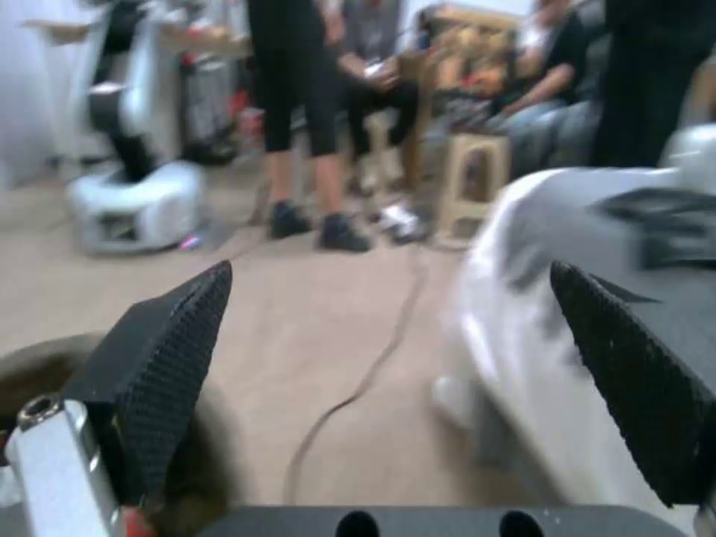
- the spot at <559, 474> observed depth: 52.7 cm
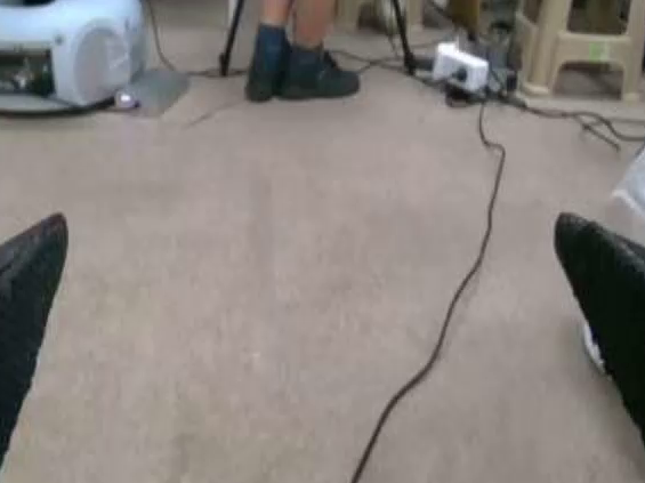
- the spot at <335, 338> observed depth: 92.8 cm
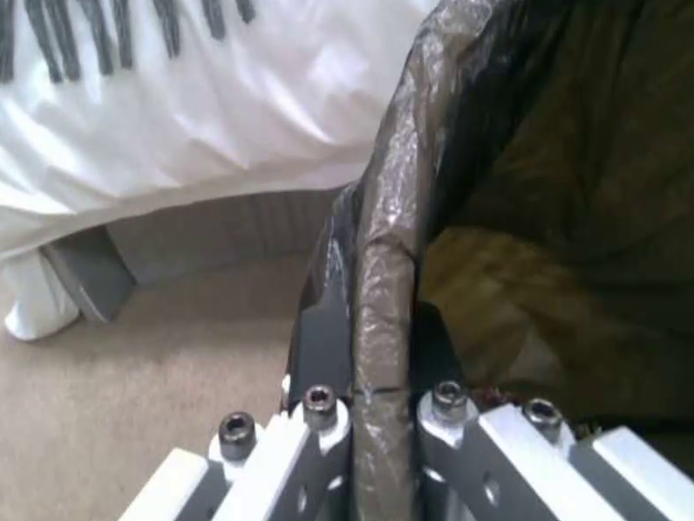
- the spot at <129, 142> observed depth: 52.7 cm
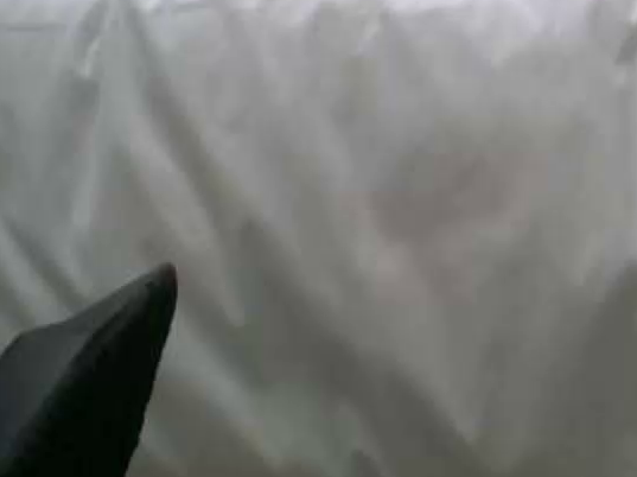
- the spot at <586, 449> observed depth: 25.5 cm
